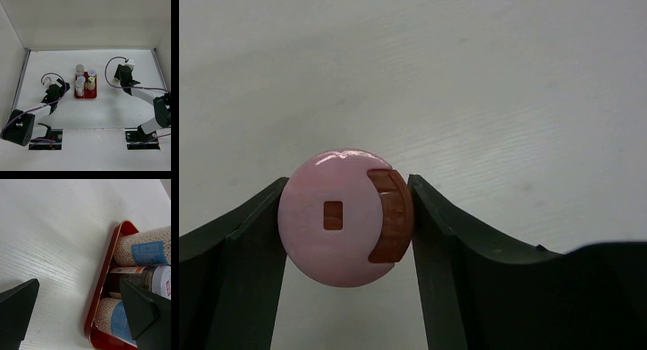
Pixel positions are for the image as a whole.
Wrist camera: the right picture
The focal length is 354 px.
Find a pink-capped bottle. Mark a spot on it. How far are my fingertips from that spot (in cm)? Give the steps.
Where the fingertips would meet: at (350, 184), depth ≈ 14.9 cm
Pink-capped bottle: at (334, 235), depth ≈ 11.3 cm
Forward = object depth − fingertip depth = 11.3 − 14.9 = -3.6 cm
Right of the fingertips ≈ -0.4 cm
Down from the fingertips ≈ 1.2 cm
Straight-line distance = √(forward² + right² + down²) = √((-3.6)² + (-0.4)² + 1.2²) = 3.8 cm
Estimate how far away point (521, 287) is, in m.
0.05
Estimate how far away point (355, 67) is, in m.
0.28
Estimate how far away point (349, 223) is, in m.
0.11
